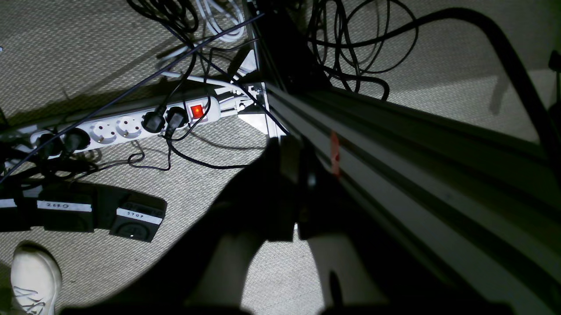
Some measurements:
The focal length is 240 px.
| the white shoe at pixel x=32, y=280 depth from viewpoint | 56.2cm |
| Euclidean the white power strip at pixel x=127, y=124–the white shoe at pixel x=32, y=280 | 50.1cm |
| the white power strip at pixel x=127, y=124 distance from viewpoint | 43.1cm |
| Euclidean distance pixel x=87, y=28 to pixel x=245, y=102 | 31.6cm |
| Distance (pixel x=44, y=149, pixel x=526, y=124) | 129.1cm |
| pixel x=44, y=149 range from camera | 40.1cm |
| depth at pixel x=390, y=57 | 58.6cm |
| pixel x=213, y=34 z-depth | 46.6cm |
